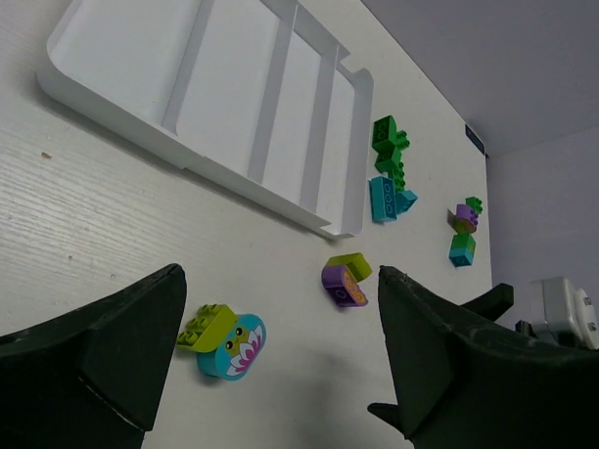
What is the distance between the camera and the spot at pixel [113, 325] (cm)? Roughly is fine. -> 9
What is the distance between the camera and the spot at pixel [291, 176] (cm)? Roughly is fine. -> 46
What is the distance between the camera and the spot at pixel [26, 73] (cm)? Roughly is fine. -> 29
